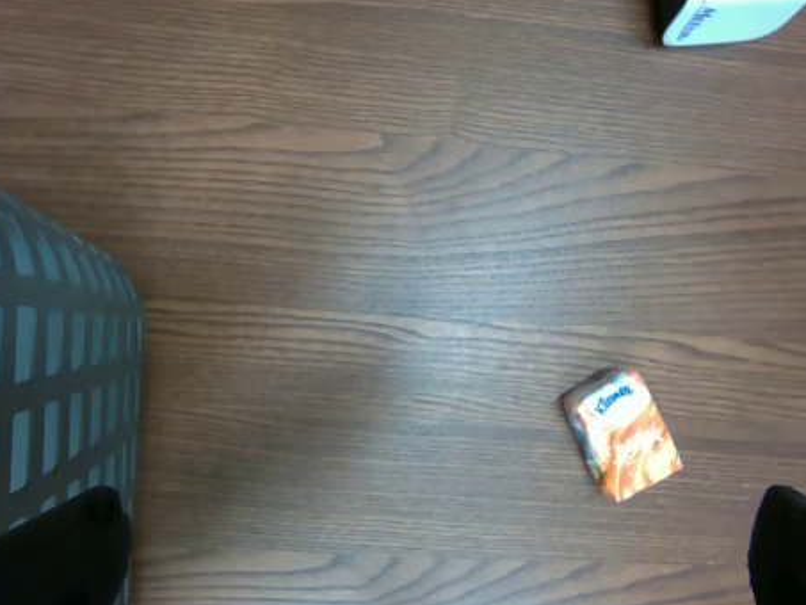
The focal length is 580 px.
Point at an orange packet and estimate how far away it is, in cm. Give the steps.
Position in the image: (623, 436)
Endpoints: (592, 377), (646, 485)
Span in pixels = sqrt((646 - 592)^2 + (485 - 377)^2) = 121 px
Real span ≈ 7.8 cm
Distance = focal length * real span / span in pixels = 580 * 7.8 / 121 = 37.4 cm
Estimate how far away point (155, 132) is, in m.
0.38
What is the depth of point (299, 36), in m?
0.39
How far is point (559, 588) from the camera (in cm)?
40.2
